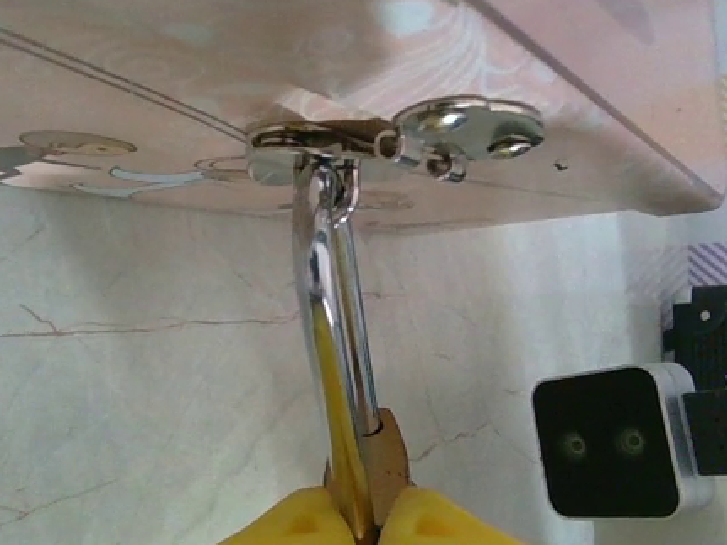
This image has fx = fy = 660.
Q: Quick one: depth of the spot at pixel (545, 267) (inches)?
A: Looks like 11.7 in.
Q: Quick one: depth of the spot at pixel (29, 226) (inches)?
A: Looks like 4.2 in.
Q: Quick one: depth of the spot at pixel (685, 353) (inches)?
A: Looks like 18.3 in.
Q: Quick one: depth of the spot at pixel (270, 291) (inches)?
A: Looks like 6.0 in.
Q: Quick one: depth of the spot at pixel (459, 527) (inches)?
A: Looks like 3.1 in.
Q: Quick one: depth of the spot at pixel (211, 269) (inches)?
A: Looks like 5.5 in.
